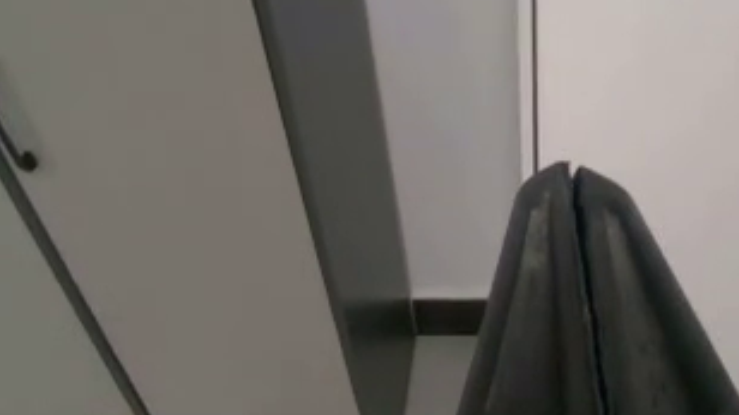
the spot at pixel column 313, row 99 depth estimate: 75.0 cm
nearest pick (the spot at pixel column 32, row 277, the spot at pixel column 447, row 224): the spot at pixel column 32, row 277
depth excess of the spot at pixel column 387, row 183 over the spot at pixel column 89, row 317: 16.6 cm
